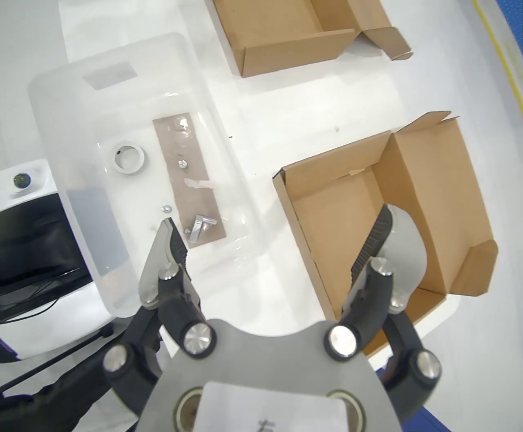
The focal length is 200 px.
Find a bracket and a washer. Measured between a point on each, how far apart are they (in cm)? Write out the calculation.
Bracket: pixel (197, 228), depth ≈ 31.7 cm
Washer: pixel (165, 208), depth ≈ 30.5 cm
Offset in the image plane ≈ 5.9 cm
Depth offset = 31.7 - 30.5 = 1.2 cm
Distance = sqrt(offset in the image plane^2 + depth offset^2) = sqrt(5.9^2 + 1.2^2) = 6.0 cm
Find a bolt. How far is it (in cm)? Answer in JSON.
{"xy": [182, 165], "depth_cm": 31.4}
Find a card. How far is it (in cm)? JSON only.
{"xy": [191, 135], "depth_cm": 32.0}
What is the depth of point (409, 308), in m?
0.349
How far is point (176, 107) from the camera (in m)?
0.315
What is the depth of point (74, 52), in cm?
27.3
